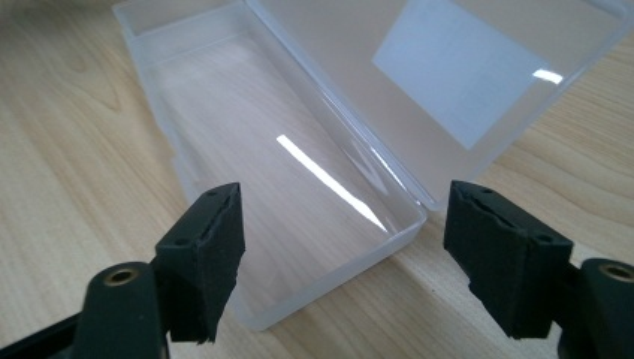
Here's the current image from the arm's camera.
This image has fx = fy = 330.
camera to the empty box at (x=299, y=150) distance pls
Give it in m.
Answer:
0.154
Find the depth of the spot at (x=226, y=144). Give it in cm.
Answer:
15.8
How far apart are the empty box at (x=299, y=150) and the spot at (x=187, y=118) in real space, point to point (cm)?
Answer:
6.4
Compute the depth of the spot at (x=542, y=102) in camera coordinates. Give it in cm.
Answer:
16.1
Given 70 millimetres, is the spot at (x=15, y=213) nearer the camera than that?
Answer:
nope
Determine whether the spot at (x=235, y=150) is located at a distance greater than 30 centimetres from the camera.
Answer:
nope
